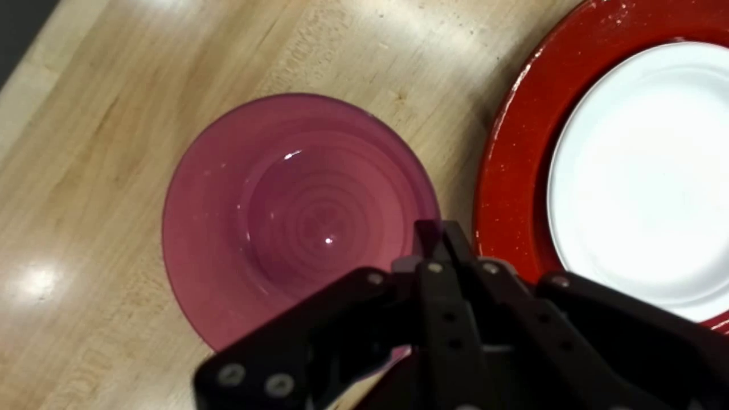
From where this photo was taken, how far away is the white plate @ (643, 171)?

roughly 23.1 centimeters

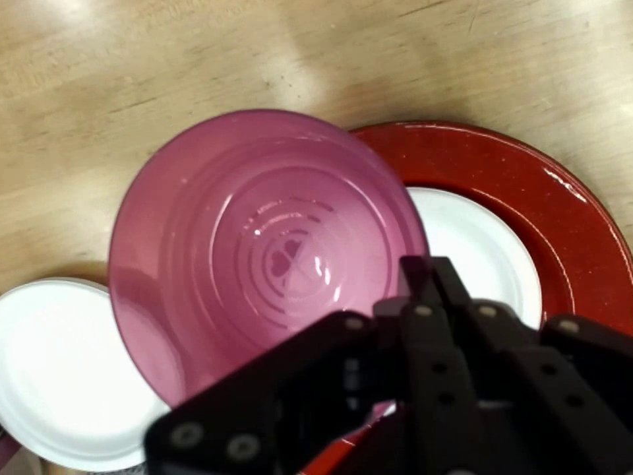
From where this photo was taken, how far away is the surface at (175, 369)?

roughly 18.8 centimeters

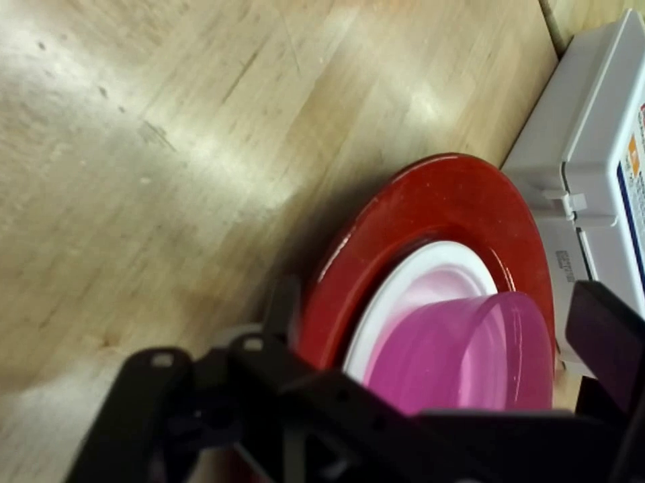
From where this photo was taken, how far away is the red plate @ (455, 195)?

roughly 23.5 centimeters

